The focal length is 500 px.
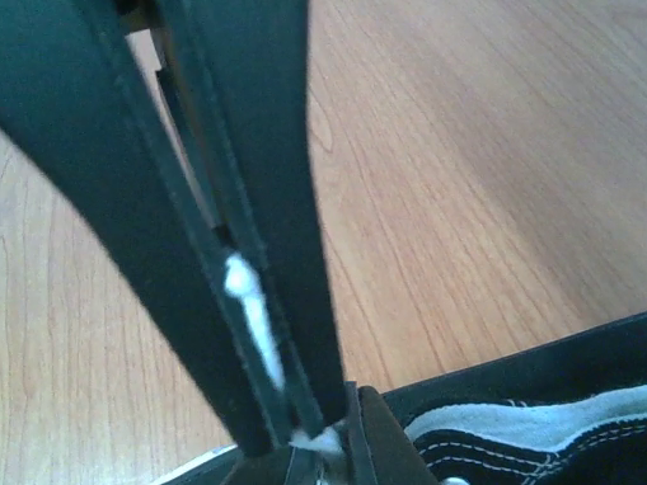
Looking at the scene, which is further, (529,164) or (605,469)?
(529,164)

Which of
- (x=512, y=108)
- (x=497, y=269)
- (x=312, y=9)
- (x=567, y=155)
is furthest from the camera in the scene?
(x=312, y=9)

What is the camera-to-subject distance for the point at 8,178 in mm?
334

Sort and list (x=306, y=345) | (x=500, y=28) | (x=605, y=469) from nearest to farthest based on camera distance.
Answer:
(x=306, y=345)
(x=605, y=469)
(x=500, y=28)

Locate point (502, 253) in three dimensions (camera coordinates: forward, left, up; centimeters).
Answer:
(19.8, -7.1, -0.4)

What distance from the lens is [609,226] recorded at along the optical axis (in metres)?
0.191

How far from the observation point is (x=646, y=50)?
0.237 meters

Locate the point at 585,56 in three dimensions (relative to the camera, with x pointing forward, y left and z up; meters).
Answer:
(0.246, -0.131, 0.093)

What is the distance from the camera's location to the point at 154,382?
209 mm

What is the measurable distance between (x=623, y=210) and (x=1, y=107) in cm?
21.0

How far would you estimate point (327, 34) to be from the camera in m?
0.323

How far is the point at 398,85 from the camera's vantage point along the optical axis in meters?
0.274

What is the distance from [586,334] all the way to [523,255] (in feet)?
0.187

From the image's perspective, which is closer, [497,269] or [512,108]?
[497,269]

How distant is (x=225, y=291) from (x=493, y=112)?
224mm

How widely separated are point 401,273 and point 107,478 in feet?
0.458

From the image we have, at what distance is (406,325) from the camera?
0.192m

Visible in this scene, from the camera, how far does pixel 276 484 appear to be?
2.35 inches

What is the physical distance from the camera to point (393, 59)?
289 millimetres

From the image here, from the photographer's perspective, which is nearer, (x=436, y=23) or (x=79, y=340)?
(x=79, y=340)

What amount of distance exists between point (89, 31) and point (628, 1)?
30.5 cm

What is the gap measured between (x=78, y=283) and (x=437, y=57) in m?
0.230

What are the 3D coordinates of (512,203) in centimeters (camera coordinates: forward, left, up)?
(21.0, -8.0, 1.6)
